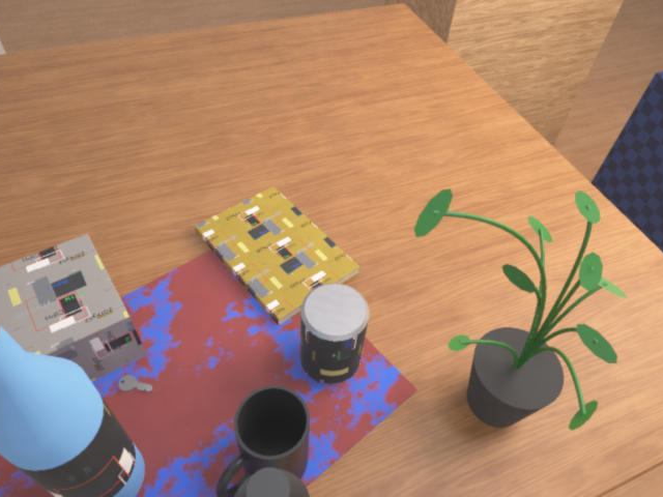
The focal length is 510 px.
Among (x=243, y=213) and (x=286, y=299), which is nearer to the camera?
(x=286, y=299)

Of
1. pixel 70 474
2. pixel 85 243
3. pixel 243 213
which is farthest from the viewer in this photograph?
pixel 243 213

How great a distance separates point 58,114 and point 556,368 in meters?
0.896

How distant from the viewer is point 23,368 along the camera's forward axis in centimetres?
34.1

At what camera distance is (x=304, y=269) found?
69.9 centimetres

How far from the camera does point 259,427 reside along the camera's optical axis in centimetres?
54.8

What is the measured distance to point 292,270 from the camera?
69.7cm

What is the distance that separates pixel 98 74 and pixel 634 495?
1.493 m

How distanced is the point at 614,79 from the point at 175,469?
2.607m

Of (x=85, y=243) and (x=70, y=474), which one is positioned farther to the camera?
(x=85, y=243)

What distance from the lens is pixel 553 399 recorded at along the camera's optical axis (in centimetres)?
51.8

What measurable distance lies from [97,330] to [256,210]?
29.8cm

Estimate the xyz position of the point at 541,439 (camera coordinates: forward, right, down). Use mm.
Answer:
(578, 240, 219)

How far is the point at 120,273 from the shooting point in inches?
27.51

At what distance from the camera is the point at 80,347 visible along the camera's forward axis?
0.543 metres

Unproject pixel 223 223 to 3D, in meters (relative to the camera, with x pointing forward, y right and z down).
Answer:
(0.747, -0.158, -0.037)

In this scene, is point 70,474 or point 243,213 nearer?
point 70,474

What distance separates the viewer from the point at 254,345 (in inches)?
25.04

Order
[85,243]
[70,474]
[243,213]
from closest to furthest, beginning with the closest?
[70,474], [85,243], [243,213]

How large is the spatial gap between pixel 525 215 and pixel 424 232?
1.709 ft

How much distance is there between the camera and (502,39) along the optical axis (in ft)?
5.003

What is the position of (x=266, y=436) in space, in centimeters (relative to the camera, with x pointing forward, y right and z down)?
(56.0, -7.1, 20.6)
